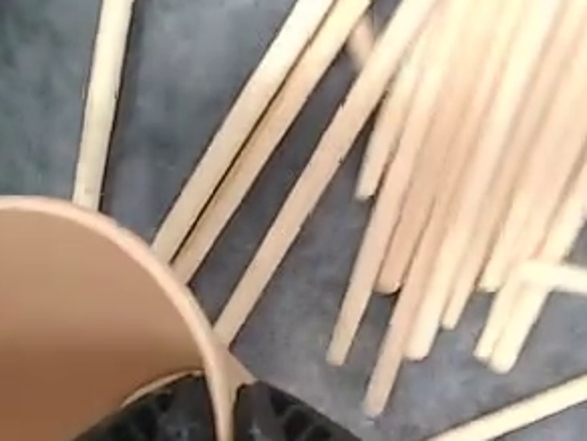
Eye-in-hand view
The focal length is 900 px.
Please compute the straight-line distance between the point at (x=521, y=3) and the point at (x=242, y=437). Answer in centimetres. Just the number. 10.9
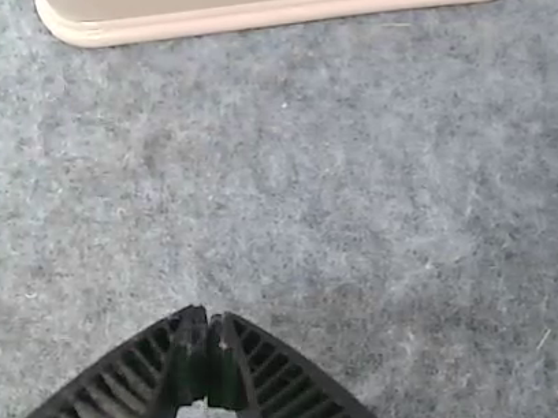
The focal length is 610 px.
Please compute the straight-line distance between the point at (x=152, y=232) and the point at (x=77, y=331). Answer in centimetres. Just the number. 3.2
